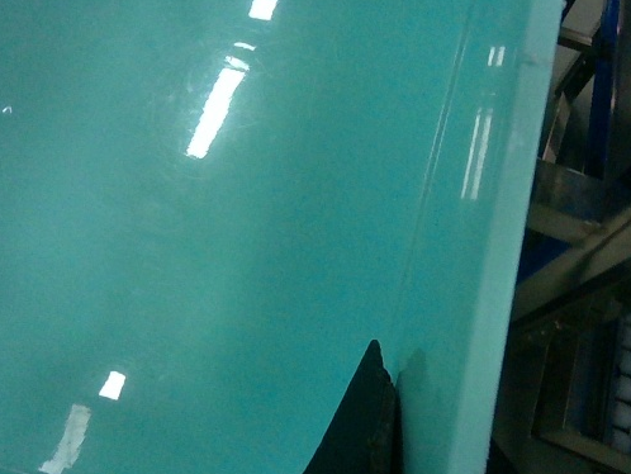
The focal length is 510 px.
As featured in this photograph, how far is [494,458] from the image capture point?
6.8 cm

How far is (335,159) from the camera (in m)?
0.174

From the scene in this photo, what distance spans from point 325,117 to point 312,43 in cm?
2.8

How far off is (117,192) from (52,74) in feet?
0.177

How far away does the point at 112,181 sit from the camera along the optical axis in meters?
0.179

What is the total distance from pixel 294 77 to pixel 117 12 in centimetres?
7.1

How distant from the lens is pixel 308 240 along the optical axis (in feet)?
0.565

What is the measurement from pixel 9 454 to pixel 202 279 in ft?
0.285

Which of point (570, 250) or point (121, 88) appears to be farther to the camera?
point (570, 250)

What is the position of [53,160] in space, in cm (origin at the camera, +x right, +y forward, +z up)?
(-9.1, 18.4, 2.7)

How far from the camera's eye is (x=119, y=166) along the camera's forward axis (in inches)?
7.06

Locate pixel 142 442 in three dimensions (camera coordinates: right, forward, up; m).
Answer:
(-0.055, 0.167, -0.066)

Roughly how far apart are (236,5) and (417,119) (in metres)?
0.077

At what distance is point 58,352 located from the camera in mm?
173

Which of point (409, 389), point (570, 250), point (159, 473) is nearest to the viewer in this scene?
point (409, 389)

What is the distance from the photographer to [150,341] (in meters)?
0.170

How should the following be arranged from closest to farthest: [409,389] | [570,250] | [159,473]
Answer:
[409,389] < [159,473] < [570,250]

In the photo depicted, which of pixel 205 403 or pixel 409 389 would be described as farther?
pixel 205 403

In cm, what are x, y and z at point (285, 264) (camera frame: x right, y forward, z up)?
(-1.0, 17.3, -0.9)

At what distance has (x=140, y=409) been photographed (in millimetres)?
170

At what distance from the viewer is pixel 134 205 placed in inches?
6.96

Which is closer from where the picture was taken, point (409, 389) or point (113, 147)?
point (409, 389)

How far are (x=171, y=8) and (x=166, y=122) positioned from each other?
4.4cm
